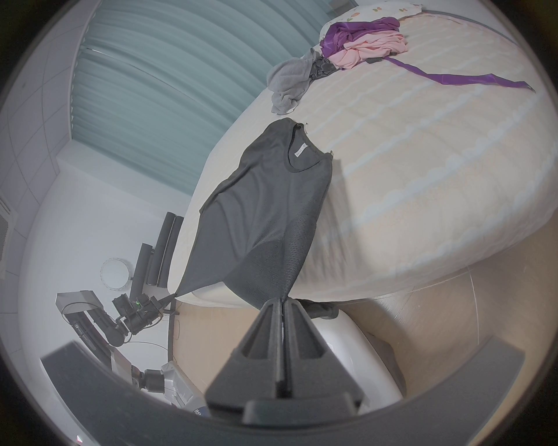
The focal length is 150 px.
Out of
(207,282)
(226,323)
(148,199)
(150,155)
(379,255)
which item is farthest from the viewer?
(148,199)

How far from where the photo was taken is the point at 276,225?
23.9 cm

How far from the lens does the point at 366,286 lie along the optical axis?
163 millimetres

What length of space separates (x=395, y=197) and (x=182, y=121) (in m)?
2.142

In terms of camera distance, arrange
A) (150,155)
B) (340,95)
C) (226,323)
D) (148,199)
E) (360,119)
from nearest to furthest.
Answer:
(360,119) → (340,95) → (226,323) → (150,155) → (148,199)

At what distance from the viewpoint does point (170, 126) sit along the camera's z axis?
1.408 metres

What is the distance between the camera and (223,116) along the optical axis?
4.680ft

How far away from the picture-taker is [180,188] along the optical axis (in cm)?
238.2

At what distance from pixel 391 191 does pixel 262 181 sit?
0.844 feet

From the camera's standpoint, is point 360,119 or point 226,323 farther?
point 226,323

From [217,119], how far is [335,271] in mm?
1950

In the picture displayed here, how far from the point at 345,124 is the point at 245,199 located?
278 millimetres

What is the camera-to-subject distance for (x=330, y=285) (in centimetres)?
17.5

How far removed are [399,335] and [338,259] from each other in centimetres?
46.1

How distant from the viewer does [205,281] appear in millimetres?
369

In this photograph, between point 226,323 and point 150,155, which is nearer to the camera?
point 226,323

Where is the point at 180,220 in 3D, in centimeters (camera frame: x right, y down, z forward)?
(-164.8, -4.3, 227.6)

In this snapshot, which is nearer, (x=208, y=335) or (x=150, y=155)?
(x=208, y=335)

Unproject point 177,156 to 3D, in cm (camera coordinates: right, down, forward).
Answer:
(-144.8, -96.3, 180.5)

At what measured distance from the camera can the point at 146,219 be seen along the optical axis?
1.898 metres

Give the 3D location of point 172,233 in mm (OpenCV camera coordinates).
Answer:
(-1693, 173, 2110)

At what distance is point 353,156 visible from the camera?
0.199 m

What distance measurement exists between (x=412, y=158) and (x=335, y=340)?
35.1 cm
